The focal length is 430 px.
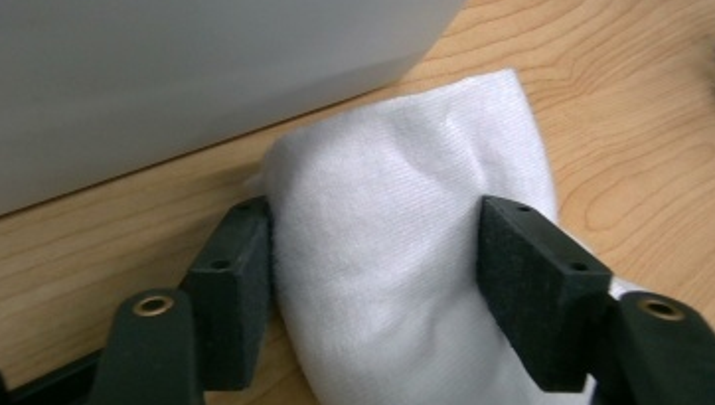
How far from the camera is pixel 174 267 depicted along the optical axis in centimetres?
13.1

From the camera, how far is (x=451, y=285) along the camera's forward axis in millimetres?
105

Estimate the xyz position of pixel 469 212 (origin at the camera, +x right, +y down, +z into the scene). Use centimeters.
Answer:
(2.8, 0.3, 11.1)

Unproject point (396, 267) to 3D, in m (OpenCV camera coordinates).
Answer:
(0.008, 0.014, 0.096)

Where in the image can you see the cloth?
(392,157)

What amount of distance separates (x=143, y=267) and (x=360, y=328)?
0.250ft

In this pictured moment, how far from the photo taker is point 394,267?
95mm

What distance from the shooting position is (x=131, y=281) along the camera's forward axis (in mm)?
124

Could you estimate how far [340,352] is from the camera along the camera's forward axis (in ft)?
0.295

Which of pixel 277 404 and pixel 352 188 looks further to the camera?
pixel 277 404

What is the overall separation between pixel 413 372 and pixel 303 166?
1.98 inches

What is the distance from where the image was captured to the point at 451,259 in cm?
10.6

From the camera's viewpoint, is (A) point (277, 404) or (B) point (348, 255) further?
(A) point (277, 404)

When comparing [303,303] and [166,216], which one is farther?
[166,216]

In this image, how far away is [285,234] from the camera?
0.093 m

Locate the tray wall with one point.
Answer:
(162, 58)

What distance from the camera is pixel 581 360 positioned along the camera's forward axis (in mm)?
76

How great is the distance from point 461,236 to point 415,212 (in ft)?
0.053

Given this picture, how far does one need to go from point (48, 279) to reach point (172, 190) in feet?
0.147
